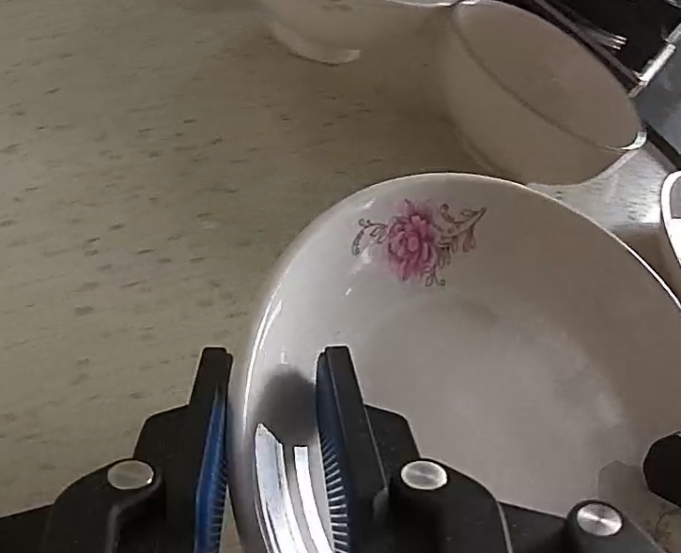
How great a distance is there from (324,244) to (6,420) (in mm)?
98

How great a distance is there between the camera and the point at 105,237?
0.177 m

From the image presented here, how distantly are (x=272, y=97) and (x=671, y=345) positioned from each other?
0.616 ft

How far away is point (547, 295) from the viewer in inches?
6.79

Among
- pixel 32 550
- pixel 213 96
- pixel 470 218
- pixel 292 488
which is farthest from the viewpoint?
pixel 213 96

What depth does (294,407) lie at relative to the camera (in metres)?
0.127

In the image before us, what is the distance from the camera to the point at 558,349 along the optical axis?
0.557 ft

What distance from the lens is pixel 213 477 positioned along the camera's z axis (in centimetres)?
8.2

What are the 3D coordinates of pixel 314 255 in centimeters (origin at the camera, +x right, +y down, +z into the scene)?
(-0.6, -0.5, 13.4)

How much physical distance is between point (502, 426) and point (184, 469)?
10.0 centimetres

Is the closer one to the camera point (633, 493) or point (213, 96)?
point (633, 493)

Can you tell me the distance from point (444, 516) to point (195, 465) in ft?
0.120

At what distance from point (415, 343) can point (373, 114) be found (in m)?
0.142

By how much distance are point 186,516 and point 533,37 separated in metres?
0.286

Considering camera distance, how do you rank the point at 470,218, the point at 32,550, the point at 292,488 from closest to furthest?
the point at 32,550 → the point at 292,488 → the point at 470,218

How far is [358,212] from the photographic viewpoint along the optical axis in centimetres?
14.4

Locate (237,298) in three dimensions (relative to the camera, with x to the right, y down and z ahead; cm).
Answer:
(-3.3, 0.7, 18.4)

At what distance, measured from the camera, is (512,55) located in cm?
27.9

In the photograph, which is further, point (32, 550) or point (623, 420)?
point (623, 420)

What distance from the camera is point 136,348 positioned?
16.2 cm

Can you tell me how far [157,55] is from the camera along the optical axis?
0.766ft

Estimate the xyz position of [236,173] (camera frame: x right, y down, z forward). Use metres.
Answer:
(-0.039, -0.038, 0.212)

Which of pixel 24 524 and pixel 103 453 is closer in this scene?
pixel 24 524
